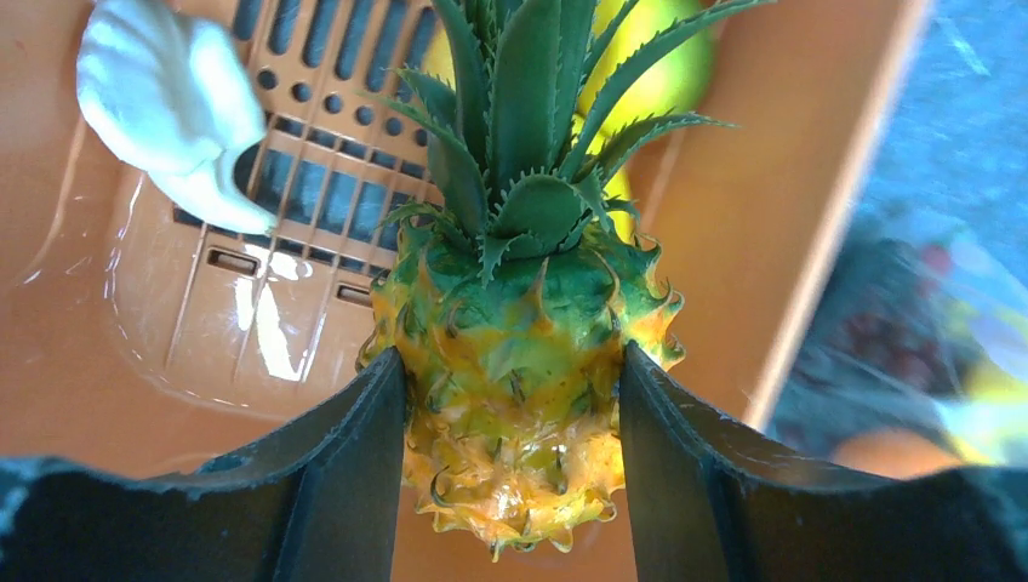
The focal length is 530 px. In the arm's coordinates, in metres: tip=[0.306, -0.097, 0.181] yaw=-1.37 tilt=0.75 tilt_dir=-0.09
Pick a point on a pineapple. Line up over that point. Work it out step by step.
Pineapple: pixel (515, 297)
Where the gripper would land: (515, 357)
Offset right in the picture ≈ -0.005 m
Offset up in the picture ≈ 0.021 m
Picture right, in the arm's axes = (cos(yaw), sin(yaw)) = (cos(-1.37), sin(-1.37)) = (0.199, -0.980)
Picture up, in the arm's axes = (-sin(yaw), cos(yaw)) = (0.980, 0.199)
Move = offset right × picture right + offset up × picture up = -0.005 × (0.199, -0.980) + 0.021 × (0.980, 0.199) = (0.020, 0.009) m
New position = tip + move = (0.306, -0.097) + (0.020, 0.009) = (0.326, -0.088) m
Distance to move = √(0.020² + 0.009²) = 0.022 m
Lined up already (within 0.02 m)? 0.022 ≥ 0.02, so no
